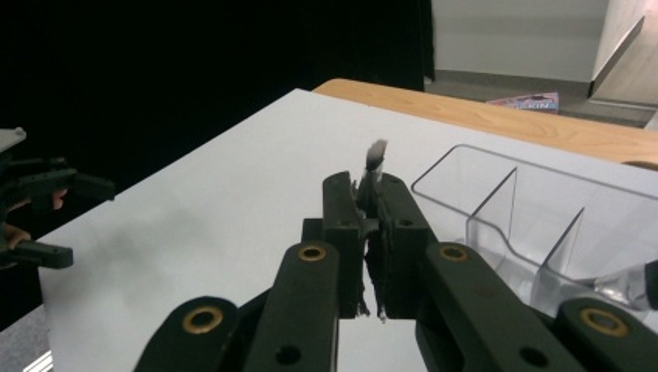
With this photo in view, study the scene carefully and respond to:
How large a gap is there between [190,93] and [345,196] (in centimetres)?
115.3

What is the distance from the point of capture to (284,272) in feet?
0.220

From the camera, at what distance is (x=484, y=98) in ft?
5.412

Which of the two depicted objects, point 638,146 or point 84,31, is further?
point 84,31

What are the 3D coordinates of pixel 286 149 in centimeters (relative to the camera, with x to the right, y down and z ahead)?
(-6.1, -5.5, 50.2)

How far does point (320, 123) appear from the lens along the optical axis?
1.762 ft

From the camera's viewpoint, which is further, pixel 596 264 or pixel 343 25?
pixel 343 25

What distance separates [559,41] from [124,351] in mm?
1755

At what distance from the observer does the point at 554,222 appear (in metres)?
0.223

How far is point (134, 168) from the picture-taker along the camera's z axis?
3.547 feet

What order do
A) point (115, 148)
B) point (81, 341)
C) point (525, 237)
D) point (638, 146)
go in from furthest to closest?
1. point (115, 148)
2. point (638, 146)
3. point (81, 341)
4. point (525, 237)

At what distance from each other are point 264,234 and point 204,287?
0.266ft

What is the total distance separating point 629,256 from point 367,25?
4.553 ft

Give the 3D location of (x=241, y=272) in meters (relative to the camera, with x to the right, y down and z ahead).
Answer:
(-0.087, 0.086, 0.340)

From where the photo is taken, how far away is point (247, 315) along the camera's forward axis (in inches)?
2.49

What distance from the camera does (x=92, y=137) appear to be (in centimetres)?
98.2

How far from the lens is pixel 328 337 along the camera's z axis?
5.2 centimetres
